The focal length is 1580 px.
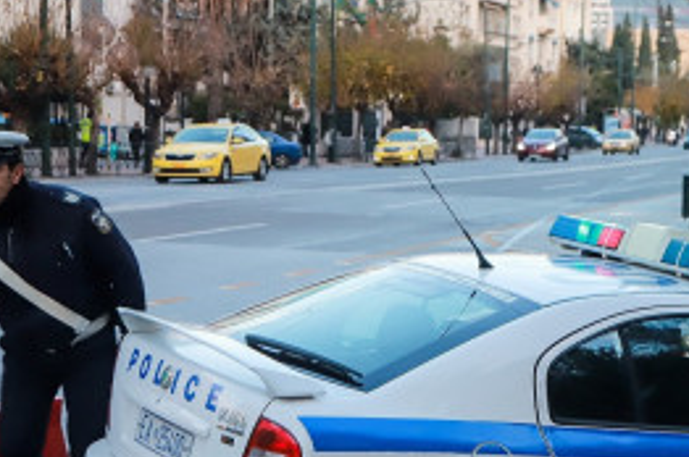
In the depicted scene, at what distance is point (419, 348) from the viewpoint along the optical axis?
15.9 feet

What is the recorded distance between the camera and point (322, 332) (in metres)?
5.23

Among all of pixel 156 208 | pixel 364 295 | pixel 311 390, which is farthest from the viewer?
pixel 156 208

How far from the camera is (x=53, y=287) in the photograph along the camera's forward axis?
6.03 metres

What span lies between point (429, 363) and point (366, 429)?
0.34 meters

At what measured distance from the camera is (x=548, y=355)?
4.75m

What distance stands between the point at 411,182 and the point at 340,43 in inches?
1530

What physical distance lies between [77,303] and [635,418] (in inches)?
90.5

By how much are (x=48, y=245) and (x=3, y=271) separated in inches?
7.5

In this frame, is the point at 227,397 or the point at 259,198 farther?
the point at 259,198

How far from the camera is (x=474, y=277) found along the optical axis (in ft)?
17.5

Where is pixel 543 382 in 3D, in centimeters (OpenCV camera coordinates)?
(60, 46, 471)

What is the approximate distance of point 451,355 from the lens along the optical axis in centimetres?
473

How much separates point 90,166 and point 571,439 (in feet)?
151

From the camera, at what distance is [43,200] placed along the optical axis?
6105 mm

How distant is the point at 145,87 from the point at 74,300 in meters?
51.0

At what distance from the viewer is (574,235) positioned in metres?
6.13

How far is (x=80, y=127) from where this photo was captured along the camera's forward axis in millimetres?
55009

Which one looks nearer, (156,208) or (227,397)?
(227,397)

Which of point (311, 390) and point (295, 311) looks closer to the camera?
point (311, 390)

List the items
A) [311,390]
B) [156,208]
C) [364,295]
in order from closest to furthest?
[311,390] → [364,295] → [156,208]

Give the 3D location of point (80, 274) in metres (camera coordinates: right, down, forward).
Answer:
(-1.00, 0.18, 6.08)

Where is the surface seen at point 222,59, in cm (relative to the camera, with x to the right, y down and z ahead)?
(-463, -644, 6150)
